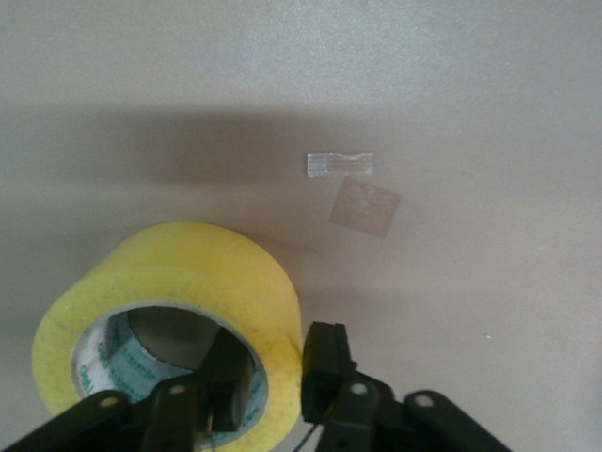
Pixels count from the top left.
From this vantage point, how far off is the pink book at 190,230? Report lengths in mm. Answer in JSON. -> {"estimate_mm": null}
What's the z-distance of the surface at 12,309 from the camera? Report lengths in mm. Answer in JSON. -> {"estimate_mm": 189}
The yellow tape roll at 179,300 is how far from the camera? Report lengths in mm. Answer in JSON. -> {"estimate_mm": 128}
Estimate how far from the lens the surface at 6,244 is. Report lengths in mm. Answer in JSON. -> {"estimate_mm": 177}
